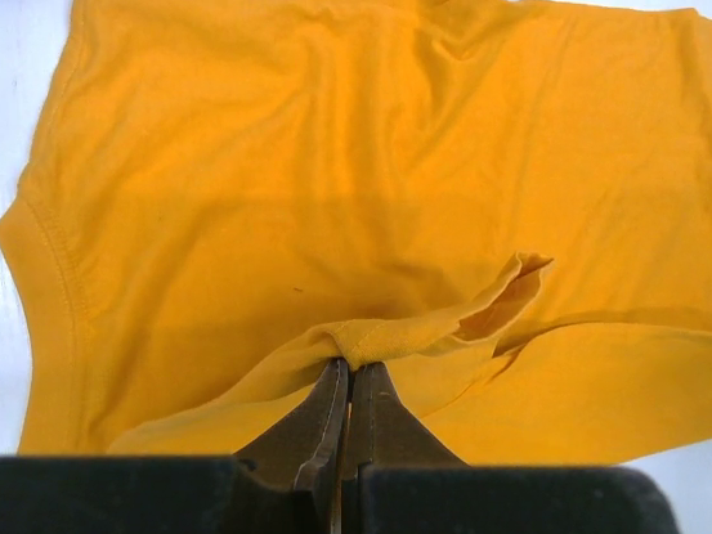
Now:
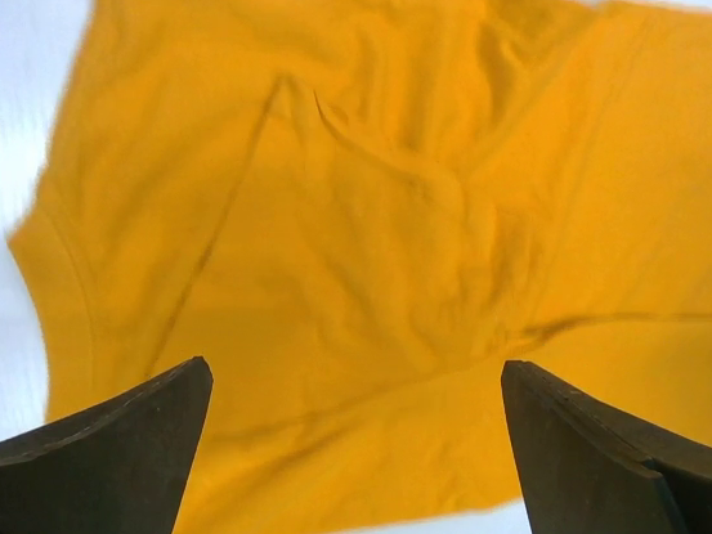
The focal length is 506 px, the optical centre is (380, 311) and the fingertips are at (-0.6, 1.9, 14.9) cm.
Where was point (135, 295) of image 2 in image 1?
[111, 280]
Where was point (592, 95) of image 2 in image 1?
[526, 83]
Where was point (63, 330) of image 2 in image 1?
[44, 306]
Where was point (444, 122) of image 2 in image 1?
[390, 113]
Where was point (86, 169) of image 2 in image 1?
[63, 165]
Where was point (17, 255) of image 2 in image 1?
out of view
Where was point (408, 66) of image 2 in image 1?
[352, 67]
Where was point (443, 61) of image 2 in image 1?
[383, 61]
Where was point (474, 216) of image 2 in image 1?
[429, 200]
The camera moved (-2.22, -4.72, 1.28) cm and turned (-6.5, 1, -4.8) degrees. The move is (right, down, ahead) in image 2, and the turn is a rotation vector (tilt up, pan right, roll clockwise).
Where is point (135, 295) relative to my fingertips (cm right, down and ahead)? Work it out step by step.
Match in image 1: (111, 280)
Lens distortion: small
Corrected for the turn = (111, 280) rotated by (6.5, -1, 4.8) degrees = (101, 198)
Parallax in y = 198 - 295 = -97 px
Pixels from centre = 198 - 311 = -113 px
Depth = (focal length × move down - pixels from centre × move ahead) / parallax = (506 × (-4.72) - (-113) × 1.28) / (-97) = (-2388.32 - (-144.64)) / (-97) = -2243.68 / (-97) = 23.1 cm
Right of the camera = (x - centre x) × depth / focal length = (135 - 380) × 23.1 / 506 = -11.2 cm
Down from the camera = (y - centre y) × depth / focal length = (295 - 311) × 23.1 / 506 = -0.7 cm
Offset = (right, down, depth) - fingertips = (-11.2, -0.7, 23.1) - (-0.6, 1.9, 14.9) = (-10.6, -2.6, 8.2) cm
Between the fingers? no
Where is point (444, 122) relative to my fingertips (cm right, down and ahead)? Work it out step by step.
Match in image 1: (390, 113)
Lens distortion: small
Corrected for the turn = (390, 113) rotated by (6.5, -1, 4.8) degrees = (401, 45)
Parallax in y = 45 - 122 = -77 px
Pixels from centre = 45 - 311 = -266 px
Depth = (focal length × move down - pixels from centre × move ahead) / parallax = (506 × (-4.72) - (-266) × 1.28) / (-77) = (-2388.32 - (-340.48)) / (-77) = -2047.84 / (-77) = 26.6 cm
Right of the camera = (x - centre x) × depth / focal length = (444 - 380) × 26.6 / 506 = 3.4 cm
Down from the camera = (y - centre y) × depth / focal length = (122 - 311) × 26.6 / 506 = -9.9 cm
Offset = (right, down, depth) - fingertips = (3.4, -9.9, 26.6) - (-0.6, 1.9, 14.9) = (4.0, -11.8, 11.7) cm
Between the fingers? no
